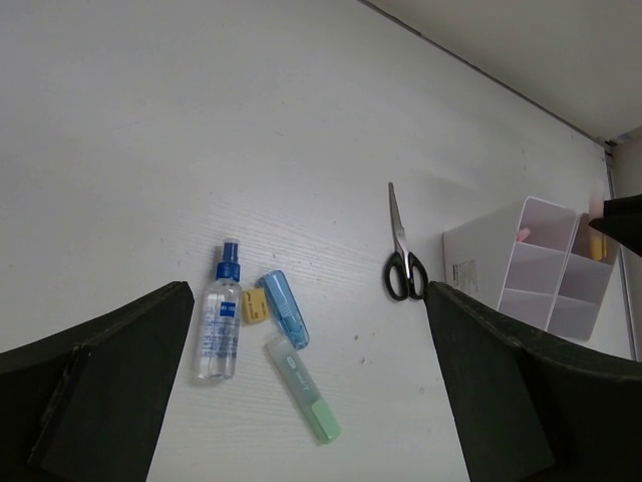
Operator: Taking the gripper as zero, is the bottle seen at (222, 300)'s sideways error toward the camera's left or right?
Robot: Left.
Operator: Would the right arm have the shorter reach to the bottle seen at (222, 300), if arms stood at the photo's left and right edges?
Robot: No.
